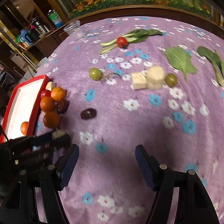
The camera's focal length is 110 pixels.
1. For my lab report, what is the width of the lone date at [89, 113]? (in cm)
2 cm
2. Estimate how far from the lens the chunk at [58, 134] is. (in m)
0.18 m
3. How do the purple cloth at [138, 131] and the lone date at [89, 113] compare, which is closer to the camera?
the purple cloth
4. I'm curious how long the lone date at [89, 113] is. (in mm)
31 mm
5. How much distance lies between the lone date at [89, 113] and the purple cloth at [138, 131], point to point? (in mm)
87 mm
